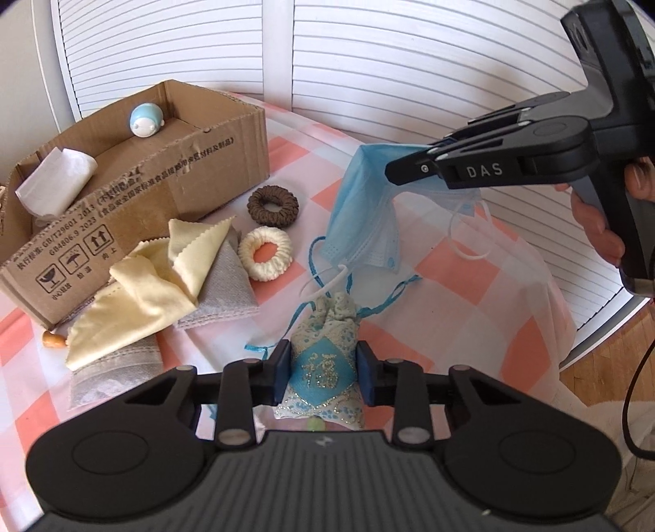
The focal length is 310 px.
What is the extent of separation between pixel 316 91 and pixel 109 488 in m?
0.493

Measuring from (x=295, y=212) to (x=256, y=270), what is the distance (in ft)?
0.220

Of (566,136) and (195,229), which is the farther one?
(195,229)

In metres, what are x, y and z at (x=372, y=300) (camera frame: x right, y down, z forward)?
(0.033, 0.017, 0.206)

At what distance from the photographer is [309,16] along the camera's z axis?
0.314 metres

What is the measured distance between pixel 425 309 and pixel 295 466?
171mm

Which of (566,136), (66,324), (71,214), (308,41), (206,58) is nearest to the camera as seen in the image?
(566,136)

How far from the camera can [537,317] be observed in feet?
0.650

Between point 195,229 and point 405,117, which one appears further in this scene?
point 405,117

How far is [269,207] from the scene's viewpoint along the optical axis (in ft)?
0.869

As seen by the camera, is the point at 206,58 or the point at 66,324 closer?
the point at 66,324

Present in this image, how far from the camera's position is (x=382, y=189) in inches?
8.43

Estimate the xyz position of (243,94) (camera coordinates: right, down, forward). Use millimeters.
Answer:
(-150, -337, 483)

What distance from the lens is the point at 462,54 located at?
0.289 meters

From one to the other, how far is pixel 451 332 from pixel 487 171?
11.2 centimetres

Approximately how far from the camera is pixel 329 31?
325 mm

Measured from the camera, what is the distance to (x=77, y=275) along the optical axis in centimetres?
17.2

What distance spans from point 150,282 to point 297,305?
100 mm

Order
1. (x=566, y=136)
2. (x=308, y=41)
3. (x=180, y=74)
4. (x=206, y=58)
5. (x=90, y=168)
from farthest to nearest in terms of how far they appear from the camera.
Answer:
(x=180, y=74), (x=206, y=58), (x=308, y=41), (x=90, y=168), (x=566, y=136)

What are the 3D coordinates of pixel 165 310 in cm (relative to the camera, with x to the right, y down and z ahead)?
(-9.7, 2.2, 16.8)

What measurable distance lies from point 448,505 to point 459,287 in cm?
19.7

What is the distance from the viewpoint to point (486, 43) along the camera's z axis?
26.3cm

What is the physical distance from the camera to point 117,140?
0.326 m
